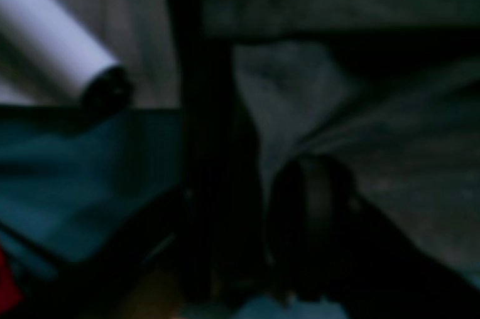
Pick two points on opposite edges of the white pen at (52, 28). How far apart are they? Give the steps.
Actual size: about 1.7 cm
Opposite edges: (26, 56), (68, 12)
Size in the image = sqrt((68 - 26)^2 + (56 - 12)^2) = 61 px
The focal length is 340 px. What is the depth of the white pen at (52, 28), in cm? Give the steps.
Depth = focal length * actual size / size in the image = 340 * 1.7 / 61 = 9.5 cm
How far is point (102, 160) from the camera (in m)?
0.11
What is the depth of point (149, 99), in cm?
10.4
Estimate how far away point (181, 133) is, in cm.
10.4
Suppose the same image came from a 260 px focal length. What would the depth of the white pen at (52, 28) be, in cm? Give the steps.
Depth = focal length * actual size / size in the image = 260 * 1.7 / 61 = 7.2 cm
